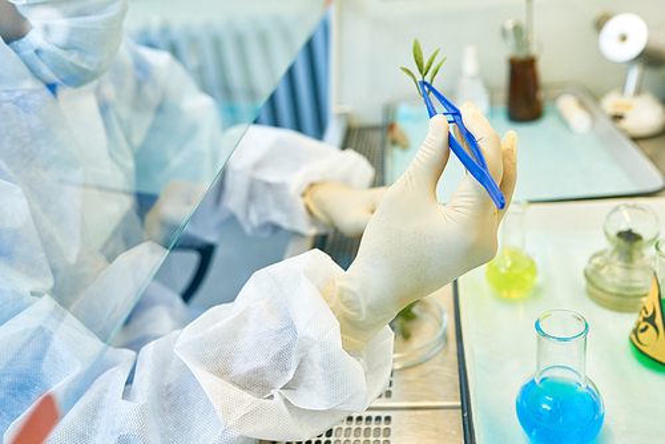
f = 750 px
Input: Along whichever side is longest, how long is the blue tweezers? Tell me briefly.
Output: End to end, the blue tweezers span about 106 mm.
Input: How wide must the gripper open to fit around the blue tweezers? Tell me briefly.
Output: Width-wise, the blue tweezers comes in at 18 mm.
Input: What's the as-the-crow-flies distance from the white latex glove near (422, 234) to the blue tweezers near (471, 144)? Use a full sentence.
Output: The real-world distance between the white latex glove near (422, 234) and the blue tweezers near (471, 144) is approximately 77 mm.
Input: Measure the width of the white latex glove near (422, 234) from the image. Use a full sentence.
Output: The breadth of the white latex glove near (422, 234) is about 86 mm.
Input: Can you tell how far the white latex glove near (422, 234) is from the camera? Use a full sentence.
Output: In this image, the depth of the white latex glove near (422, 234) is roughly 573 mm.
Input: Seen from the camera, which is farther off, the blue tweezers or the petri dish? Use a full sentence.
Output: Between the petri dish and the blue tweezers, the one that lies farther from the camera is the petri dish.
